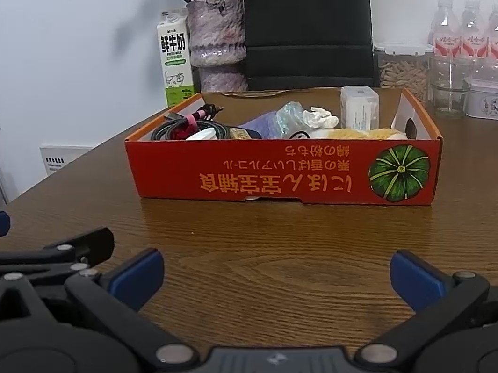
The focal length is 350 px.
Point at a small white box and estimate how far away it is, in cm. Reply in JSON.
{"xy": [359, 108], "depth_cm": 40.9}
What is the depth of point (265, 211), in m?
0.343
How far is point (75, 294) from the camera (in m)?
0.071
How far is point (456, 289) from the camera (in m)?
0.077
